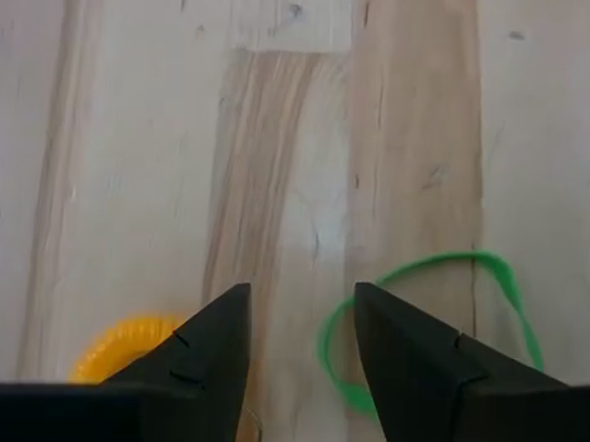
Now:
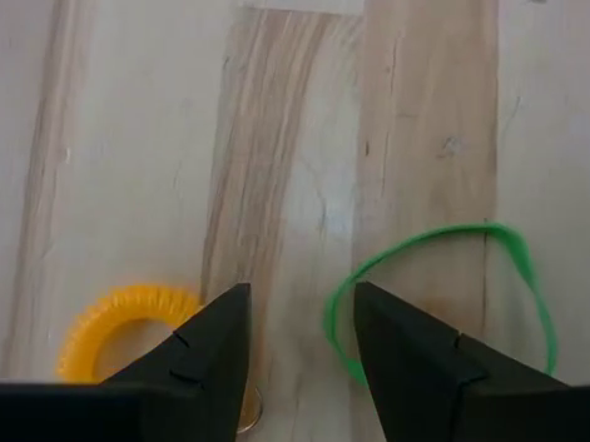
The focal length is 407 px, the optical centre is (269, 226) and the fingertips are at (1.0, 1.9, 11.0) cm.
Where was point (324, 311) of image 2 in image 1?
[318, 337]
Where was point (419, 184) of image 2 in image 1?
[407, 214]
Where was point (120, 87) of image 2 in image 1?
[123, 127]
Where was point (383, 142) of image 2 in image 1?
[372, 173]
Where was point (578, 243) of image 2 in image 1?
[562, 267]
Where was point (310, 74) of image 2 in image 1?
[301, 110]
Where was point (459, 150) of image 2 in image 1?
[446, 180]
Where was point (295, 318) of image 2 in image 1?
[291, 344]
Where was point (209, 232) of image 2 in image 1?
[209, 259]
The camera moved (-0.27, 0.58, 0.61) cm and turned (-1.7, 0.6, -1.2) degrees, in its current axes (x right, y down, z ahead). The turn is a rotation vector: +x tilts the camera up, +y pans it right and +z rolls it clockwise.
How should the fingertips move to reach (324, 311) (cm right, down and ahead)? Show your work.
Match in image 1: (318, 337)
Lens distortion: small
Without the rotation = (318, 337) rotated by (1.7, -0.6, 1.2) degrees = (311, 325)
Shift in y = 325 − 311 = 14 px
Pixels from centre = 325 − 226 = 99 px
Depth = (focal length × move down − pixels from centre × move ahead) / shift = (407 × 0.58 − 99 × 0.61) / 14 = (236.06 − 60.39) / 14 = 175.67 / 14 = 12.5 cm
Right of the camera = (x − centre x) × depth / focal length = (324 − 269) × 12.5 / 407 = 1.7 cm
Down from the camera = (y − centre y) × depth / focal length = (311 − 226) × 12.5 / 407 = 2.6 cm
Offset = (right, down, depth) − fingertips = (1.7, 2.6, 12.5) − (1.0, 1.9, 11.0) = (0.7, 0.7, 1.5) cm
Would the fingertips close on that exact spot? maybe
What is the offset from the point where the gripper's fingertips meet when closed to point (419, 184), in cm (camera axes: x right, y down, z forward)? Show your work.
Match in image 1: (407, 214)
Lens distortion: small
Without the rotation = (407, 214) rotated by (1.7, -0.6, 1.2) degrees = (403, 205)
Shift in y = 205 − 184 = 21 px
Pixels from centre = 205 − 226 = -21 px
Depth = (focal length × move down − pixels from centre × move ahead) / shift = (407 × 0.58 − (-21) × 0.61) / 21 = (236.06 − (-12.81)) / 21 = 248.87 / 21 = 11.9 cm
Right of the camera = (x − centre x) × depth / focal length = (419 − 269) × 11.9 / 407 = 4.4 cm
Down from the camera = (y − centre y) × depth / focal length = (184 − 226) × 11.9 / 407 = -1.2 cm
Offset = (right, down, depth) − fingertips = (4.4, -1.2, 11.9) − (1.0, 1.9, 11.0) = (3.4, -3.1, 0.9) cm
Would the fingertips close on that exact spot? no
